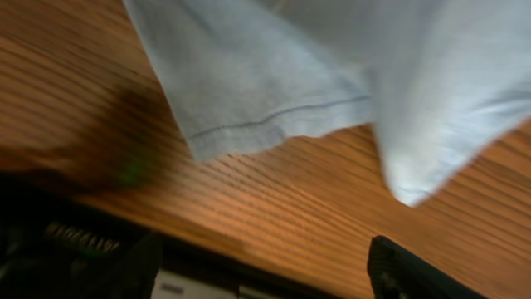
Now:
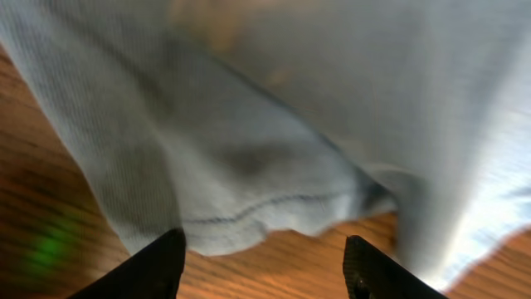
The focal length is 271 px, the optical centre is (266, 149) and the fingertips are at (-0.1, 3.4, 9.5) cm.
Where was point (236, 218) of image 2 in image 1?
[263, 121]
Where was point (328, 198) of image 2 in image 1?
[328, 106]
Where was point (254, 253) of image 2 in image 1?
[277, 159]
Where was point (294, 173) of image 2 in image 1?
[300, 86]
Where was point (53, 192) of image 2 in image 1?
[146, 108]
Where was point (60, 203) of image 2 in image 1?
[150, 117]
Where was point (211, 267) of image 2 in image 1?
[247, 171]
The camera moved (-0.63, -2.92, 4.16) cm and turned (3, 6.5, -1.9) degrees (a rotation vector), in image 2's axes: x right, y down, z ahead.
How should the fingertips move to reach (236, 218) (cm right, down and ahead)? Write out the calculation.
Same point in image 1: (263, 121)
Lens distortion: small
Without the rotation = (263, 121) rotated by (-3, -6.5, 1.9) degrees = (233, 135)
Shift in y = 135 − 218 = -83 px
Pixels from centre = 135 − 149 = -14 px
Depth = (focal length × move down − pixels from centre × move ahead) / shift = (271 × (-2.92) − (-14) × 4.16) / (-83) = (-791.32 − (-58.24)) / (-83) = -733.08 / (-83) = 8.8 cm
Right of the camera = (x − centre x) × depth / focal length = (236 − 266) × 8.8 / 271 = -1.0 cm
Down from the camera = (y − centre y) × depth / focal length = (218 − 149) × 8.8 / 271 = 2.2 cm
From the fingertips = (right, down, depth) − fingertips = (-1.0, 2.2, 8.8) − (-0.1, 3.4, 9.5) = (-0.9, -1.2, -0.7) cm
Is that point where the fingertips would close? maybe
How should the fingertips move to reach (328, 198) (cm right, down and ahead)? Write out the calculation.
Same point in image 1: (328, 106)
Lens distortion: small
Without the rotation = (328, 106) rotated by (-3, -6.5, 1.9) degrees = (297, 123)
Shift in y = 123 − 198 = -75 px
Pixels from centre = 123 − 149 = -26 px
Depth = (focal length × move down − pixels from centre × move ahead) / shift = (271 × (-2.92) − (-26) × 4.16) / (-75) = (-791.32 − (-108.16)) / (-75) = -683.16 / (-75) = 9.1 cm
Right of the camera = (x − centre x) × depth / focal length = (328 − 266) × 9.1 / 271 = 2.1 cm
Down from the camera = (y − centre y) × depth / focal length = (198 − 149) × 9.1 / 271 = 1.6 cm
From the fingertips = (right, down, depth) − fingertips = (2.1, 1.6, 9.1) − (-0.1, 3.4, 9.5) = (2.2, -1.8, -0.4) cm
Is that point where the fingertips would close? maybe
